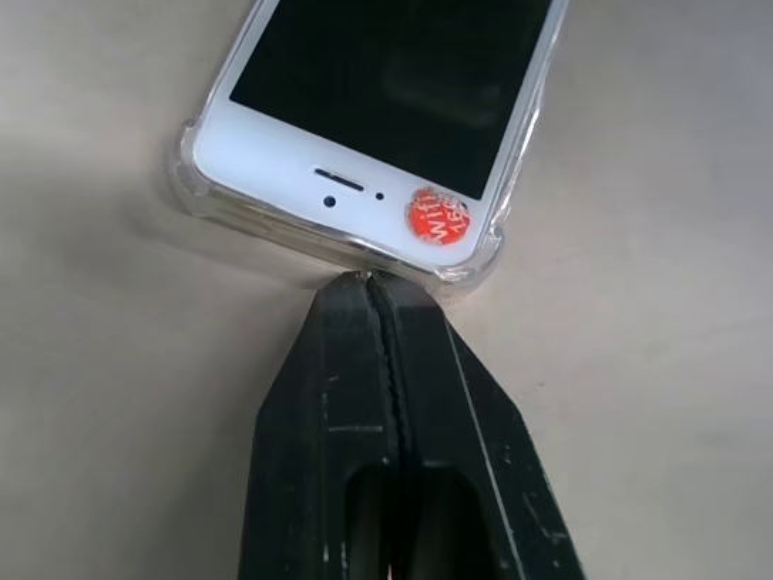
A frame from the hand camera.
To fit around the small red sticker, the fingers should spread 1 cm.
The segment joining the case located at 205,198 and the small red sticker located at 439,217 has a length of 4 cm.
